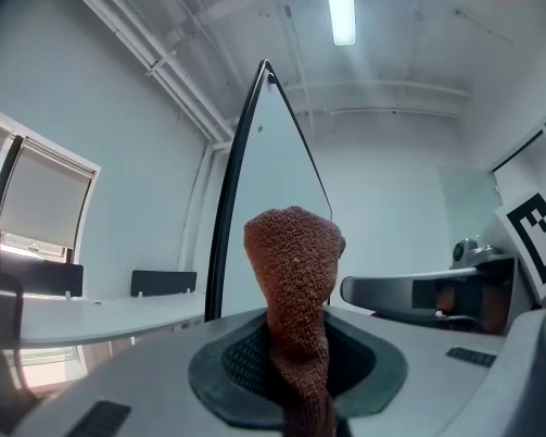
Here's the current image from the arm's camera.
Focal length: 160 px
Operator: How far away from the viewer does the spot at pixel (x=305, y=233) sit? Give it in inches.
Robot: roughly 3.4 in
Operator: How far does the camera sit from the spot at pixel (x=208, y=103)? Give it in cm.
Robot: roughly 167.6 cm
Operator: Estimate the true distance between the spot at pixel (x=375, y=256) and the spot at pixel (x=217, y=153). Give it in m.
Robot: roughly 2.496 m
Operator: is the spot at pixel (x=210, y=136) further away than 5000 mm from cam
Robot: no
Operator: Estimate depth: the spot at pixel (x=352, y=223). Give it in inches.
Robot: roughly 66.5 in
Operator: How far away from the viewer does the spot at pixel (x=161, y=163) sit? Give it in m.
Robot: roughly 1.600 m
